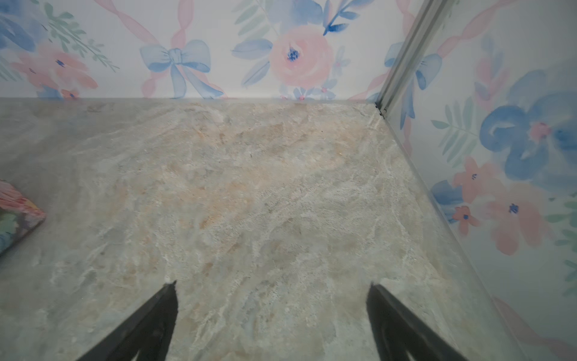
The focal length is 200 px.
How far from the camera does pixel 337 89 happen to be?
0.516m

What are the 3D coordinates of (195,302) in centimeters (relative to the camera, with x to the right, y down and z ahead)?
(-9.5, 13.9, 24.9)

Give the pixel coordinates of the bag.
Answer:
(15, 215)

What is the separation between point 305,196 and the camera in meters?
0.342

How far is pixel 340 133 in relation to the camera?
437 millimetres

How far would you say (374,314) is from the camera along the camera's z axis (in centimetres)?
9.0

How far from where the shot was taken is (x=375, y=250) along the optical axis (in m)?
0.298

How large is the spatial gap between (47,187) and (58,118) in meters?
0.176

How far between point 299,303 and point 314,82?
1.478 feet

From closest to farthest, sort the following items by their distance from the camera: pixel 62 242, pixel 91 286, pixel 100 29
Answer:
1. pixel 91 286
2. pixel 62 242
3. pixel 100 29

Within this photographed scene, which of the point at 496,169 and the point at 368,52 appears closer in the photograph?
the point at 496,169

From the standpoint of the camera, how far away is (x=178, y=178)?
1.150 feet

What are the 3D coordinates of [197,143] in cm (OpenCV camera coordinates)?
(-14.8, -6.8, 39.7)

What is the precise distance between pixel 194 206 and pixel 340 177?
0.256 m

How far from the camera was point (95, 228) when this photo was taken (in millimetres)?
293

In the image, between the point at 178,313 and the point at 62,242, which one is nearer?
the point at 178,313

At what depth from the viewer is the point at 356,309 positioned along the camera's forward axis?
0.255 m

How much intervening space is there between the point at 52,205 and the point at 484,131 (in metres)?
0.682
